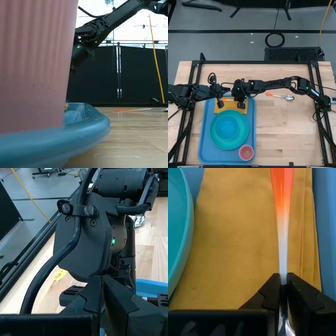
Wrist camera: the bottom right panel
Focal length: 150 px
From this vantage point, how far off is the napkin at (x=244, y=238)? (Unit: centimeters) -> 13.7
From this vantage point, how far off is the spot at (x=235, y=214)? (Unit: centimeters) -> 14.8
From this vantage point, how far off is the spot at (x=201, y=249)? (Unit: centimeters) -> 14.0
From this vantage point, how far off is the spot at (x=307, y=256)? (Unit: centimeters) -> 11.7
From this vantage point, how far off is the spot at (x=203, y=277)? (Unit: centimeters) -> 13.2
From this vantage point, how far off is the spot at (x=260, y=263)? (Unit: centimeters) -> 12.5
